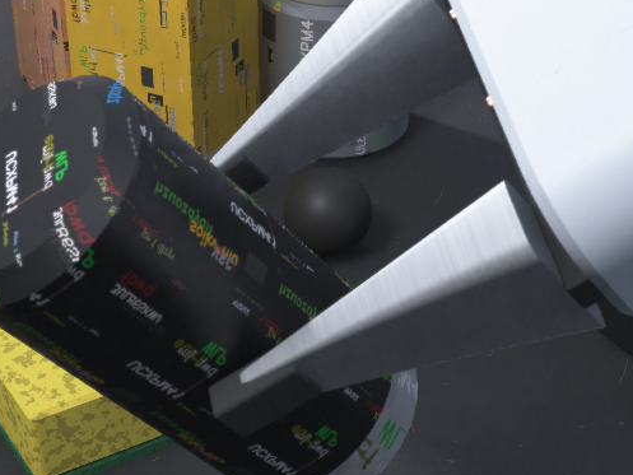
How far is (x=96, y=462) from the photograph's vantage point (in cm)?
59.4

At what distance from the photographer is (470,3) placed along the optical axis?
0.37m

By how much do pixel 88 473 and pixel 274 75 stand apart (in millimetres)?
269

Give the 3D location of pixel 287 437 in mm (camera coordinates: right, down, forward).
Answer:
(-8, 55, 413)

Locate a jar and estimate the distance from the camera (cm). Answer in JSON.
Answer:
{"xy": [154, 284], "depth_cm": 36.3}

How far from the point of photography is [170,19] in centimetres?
69.6

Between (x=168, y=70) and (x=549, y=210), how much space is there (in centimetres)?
40.6

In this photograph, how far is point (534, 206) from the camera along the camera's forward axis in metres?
0.36

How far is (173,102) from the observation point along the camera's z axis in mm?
720

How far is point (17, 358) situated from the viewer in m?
0.59

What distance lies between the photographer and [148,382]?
38.4cm

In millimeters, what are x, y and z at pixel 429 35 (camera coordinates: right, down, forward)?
(31, -55, 410)

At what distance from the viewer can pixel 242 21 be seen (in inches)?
29.26
